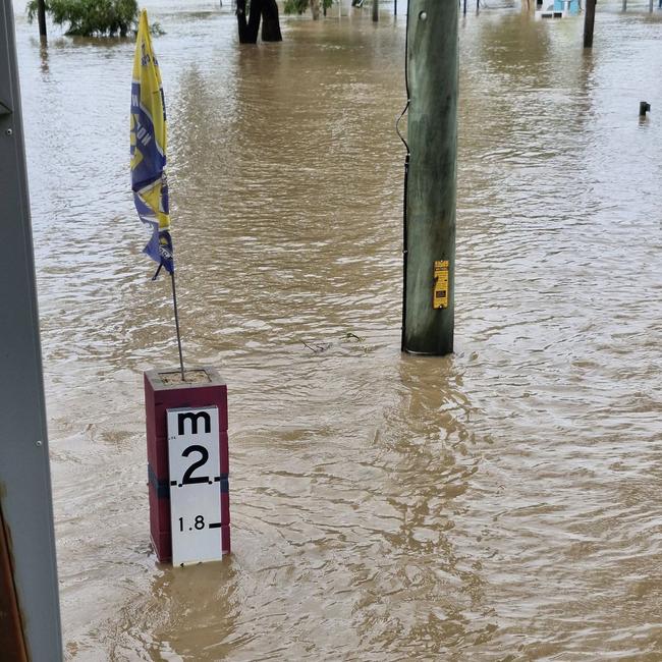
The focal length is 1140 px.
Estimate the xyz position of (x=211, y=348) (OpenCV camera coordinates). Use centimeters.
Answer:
(-80, 12, 764)

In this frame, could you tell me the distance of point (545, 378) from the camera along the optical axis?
23.1 ft

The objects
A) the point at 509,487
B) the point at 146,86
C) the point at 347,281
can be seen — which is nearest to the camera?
the point at 146,86

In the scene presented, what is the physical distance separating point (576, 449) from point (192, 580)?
2321 mm

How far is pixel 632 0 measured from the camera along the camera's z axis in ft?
160

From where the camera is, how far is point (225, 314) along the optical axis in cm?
838

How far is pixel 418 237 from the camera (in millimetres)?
7227

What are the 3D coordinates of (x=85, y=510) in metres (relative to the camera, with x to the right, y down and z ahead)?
(-1.15, 0.84, 5.32)

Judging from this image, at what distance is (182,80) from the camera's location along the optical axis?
76.1 ft

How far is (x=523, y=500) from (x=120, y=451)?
6.90ft

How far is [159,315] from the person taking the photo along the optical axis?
27.4 feet

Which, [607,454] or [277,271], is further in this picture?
[277,271]

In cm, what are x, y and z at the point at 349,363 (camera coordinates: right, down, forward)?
(12, 21, 739)

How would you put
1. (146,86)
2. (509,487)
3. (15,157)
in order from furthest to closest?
(509,487), (146,86), (15,157)

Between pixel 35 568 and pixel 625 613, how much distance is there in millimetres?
2376

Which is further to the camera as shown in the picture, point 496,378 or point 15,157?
point 496,378

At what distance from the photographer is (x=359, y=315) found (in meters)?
8.38

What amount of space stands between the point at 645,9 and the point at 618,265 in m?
36.4

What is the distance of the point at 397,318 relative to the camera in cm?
830

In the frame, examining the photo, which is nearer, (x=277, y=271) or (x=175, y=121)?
(x=277, y=271)

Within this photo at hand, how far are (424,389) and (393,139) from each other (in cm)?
945

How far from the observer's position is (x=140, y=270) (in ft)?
31.5

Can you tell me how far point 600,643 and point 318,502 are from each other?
1.61 meters
